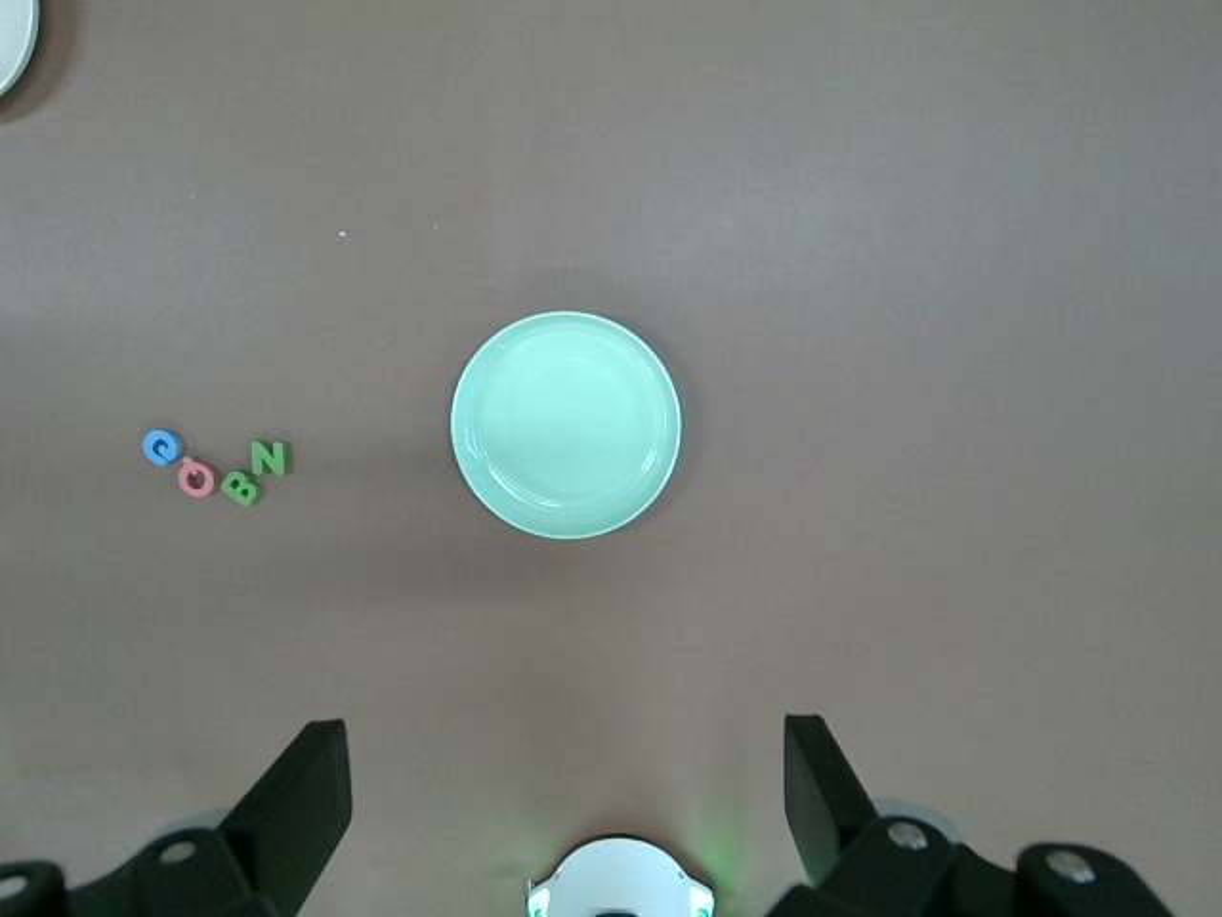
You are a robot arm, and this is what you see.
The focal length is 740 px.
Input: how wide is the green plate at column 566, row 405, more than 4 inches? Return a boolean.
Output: true
